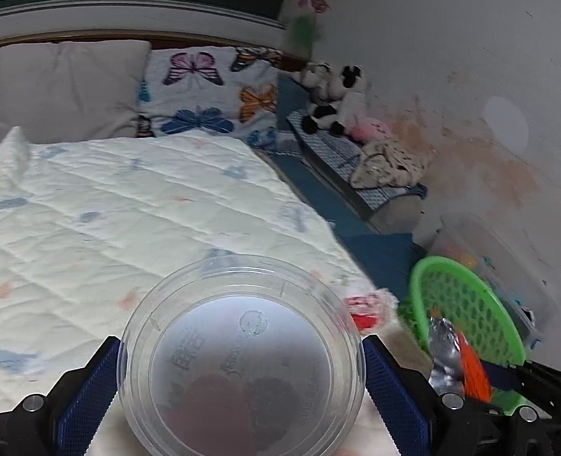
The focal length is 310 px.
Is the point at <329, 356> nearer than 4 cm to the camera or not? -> No.
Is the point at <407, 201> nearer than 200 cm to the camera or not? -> Yes.
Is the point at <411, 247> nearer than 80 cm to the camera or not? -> No.
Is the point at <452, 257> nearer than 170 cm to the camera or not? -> Yes.
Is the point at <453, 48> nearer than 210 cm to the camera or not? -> Yes.
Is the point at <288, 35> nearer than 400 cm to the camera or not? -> Yes.
